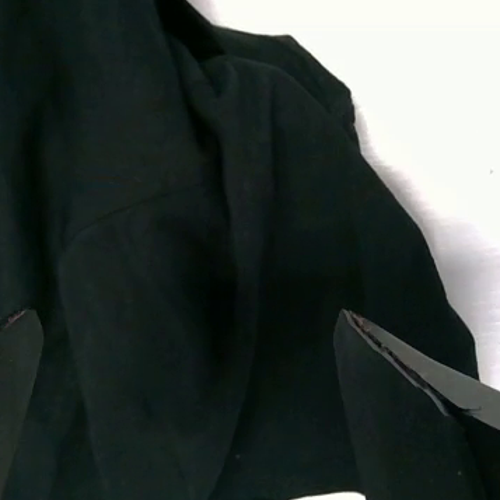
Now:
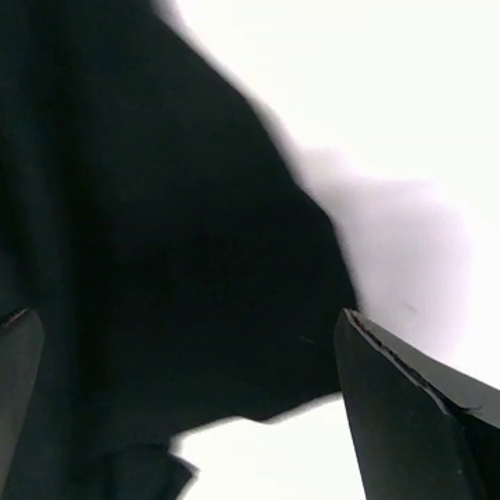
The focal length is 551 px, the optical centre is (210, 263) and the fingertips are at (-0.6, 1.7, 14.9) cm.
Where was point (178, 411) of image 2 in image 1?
[299, 474]
